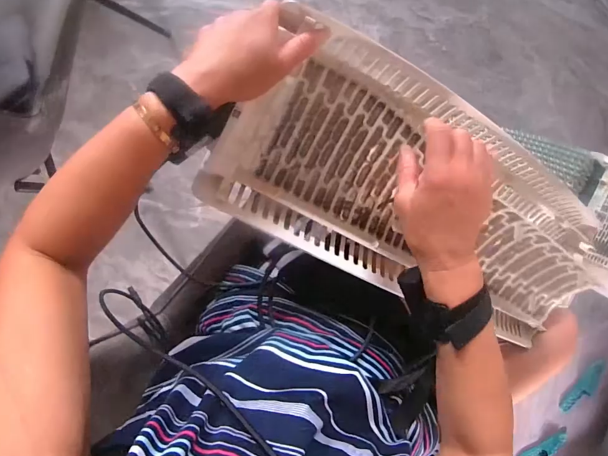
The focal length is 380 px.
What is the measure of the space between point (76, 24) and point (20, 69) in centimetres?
13.1

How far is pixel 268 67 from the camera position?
285 mm

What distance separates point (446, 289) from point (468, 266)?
2.7 cm

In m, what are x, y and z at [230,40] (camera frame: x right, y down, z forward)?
(-0.057, -0.152, 0.281)

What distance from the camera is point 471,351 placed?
0.29 meters

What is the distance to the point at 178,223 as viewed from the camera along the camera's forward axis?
100.9 cm

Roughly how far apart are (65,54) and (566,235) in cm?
83.6

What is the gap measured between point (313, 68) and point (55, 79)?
0.43 metres

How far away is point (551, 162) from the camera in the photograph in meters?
0.56

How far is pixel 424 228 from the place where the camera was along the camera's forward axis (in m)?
0.31

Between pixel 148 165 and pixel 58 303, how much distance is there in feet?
0.42

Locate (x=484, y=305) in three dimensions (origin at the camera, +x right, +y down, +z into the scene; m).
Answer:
(0.160, 0.070, 0.307)

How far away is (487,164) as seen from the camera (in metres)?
0.31

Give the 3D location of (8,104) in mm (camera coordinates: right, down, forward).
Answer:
(-433, -176, 419)

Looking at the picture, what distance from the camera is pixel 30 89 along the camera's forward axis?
1.464 ft

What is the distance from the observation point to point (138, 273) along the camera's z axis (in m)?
1.03

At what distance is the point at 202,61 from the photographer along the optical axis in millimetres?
276

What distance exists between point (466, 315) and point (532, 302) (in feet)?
0.77
